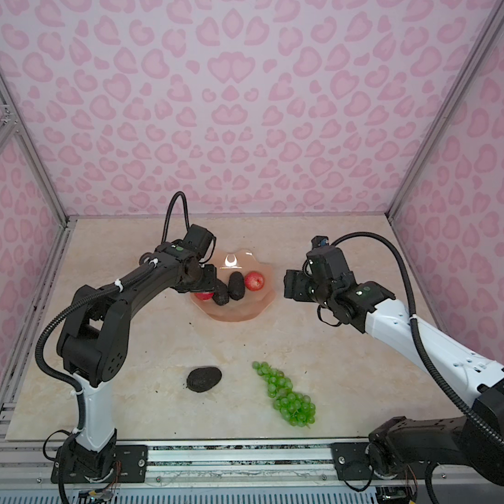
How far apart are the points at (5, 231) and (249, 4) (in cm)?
85.1
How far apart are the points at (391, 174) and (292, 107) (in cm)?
43.9
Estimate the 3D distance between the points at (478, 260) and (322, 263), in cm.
54.1
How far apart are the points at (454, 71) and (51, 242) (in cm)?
130.9
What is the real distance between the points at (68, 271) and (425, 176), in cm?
116.4
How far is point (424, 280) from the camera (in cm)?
110.1
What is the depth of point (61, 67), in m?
0.88
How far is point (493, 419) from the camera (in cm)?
39.9
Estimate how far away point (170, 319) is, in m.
0.98
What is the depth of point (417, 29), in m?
0.82
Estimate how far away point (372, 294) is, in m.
0.59
